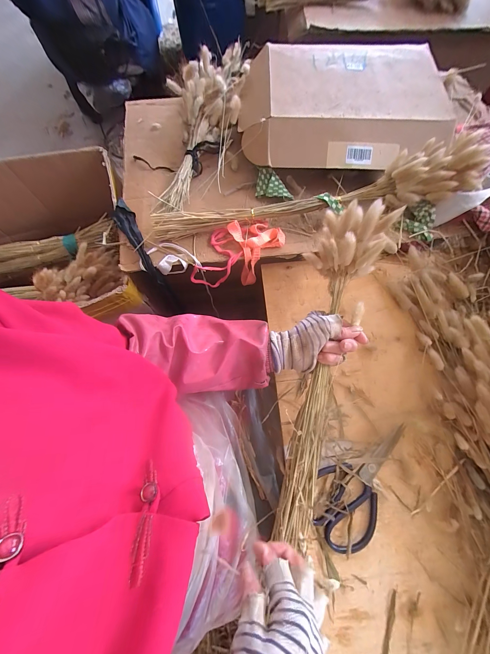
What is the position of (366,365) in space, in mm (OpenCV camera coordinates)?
(209, 66, 419)

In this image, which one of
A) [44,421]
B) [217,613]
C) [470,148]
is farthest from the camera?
[470,148]

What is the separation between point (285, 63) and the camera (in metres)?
0.48

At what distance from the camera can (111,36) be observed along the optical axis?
1024mm

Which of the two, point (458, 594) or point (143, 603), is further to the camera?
point (458, 594)

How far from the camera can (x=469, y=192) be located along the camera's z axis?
0.43m

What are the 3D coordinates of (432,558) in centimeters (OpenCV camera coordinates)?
(25.2, 31.1, 32.9)

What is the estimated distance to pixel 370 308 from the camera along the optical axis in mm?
448

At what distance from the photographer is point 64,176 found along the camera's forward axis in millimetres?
611

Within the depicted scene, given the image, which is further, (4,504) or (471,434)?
(471,434)

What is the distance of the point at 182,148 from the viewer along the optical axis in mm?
539

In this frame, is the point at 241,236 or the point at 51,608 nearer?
the point at 51,608

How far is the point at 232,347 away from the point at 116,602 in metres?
0.23

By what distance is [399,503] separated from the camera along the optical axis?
0.35 meters

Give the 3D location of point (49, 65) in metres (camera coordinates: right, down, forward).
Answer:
(-1.268, -1.693, 1.584)

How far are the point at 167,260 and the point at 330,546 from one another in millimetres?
505

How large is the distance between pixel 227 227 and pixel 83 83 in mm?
1334

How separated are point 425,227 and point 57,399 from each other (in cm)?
59.6

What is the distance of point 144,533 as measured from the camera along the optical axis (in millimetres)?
163

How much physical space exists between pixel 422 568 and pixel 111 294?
0.62m

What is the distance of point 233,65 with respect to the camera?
0.54 metres

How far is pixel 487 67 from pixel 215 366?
1.28m

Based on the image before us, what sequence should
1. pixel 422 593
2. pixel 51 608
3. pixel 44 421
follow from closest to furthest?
pixel 51 608
pixel 44 421
pixel 422 593
